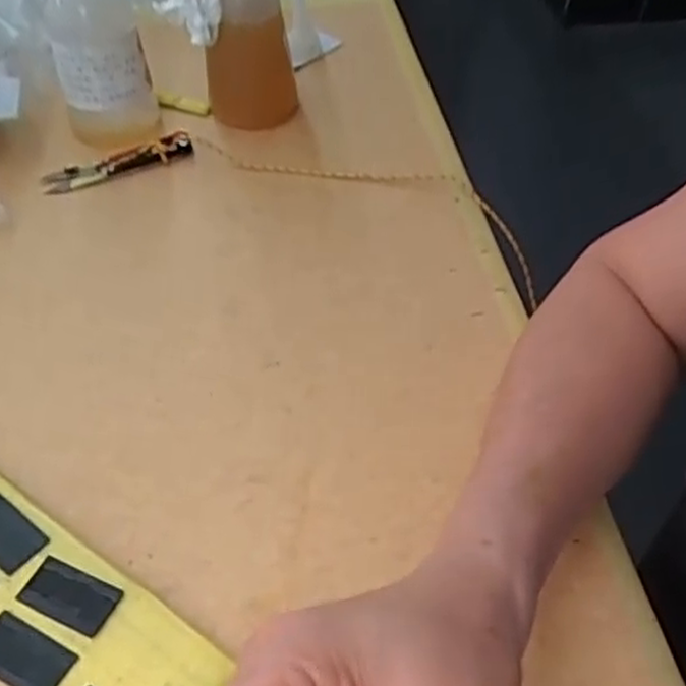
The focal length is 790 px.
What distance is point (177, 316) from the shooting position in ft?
1.58

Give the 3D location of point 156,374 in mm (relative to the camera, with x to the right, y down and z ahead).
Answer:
(-106, 18, 448)

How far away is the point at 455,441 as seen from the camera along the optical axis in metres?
0.41

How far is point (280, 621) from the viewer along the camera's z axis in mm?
232

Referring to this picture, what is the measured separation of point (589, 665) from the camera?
0.33 metres

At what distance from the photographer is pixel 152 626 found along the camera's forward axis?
0.34 meters

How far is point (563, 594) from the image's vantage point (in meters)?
0.35

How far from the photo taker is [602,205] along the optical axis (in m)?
0.61

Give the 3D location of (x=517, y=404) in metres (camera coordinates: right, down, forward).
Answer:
(0.077, 0.027, 0.346)

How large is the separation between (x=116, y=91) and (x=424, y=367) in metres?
0.32

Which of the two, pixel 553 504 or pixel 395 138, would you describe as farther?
pixel 395 138

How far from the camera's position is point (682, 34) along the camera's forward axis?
0.54 metres

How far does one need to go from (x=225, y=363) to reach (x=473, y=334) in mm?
147

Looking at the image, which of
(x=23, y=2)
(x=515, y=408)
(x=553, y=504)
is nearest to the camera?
(x=553, y=504)

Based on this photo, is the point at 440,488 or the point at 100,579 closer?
the point at 100,579

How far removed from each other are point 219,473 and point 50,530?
0.276 feet

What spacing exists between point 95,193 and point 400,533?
335 millimetres

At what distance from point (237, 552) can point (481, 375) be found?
0.554ft

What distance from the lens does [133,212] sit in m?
0.55

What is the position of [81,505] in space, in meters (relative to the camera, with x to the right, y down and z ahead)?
(-0.129, 0.080, 0.386)

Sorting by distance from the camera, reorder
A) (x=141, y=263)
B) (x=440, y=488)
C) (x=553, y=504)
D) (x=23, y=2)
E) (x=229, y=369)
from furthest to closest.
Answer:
(x=23, y=2) → (x=141, y=263) → (x=229, y=369) → (x=440, y=488) → (x=553, y=504)

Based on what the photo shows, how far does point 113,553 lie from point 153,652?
0.06m

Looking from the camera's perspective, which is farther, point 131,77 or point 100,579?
point 131,77
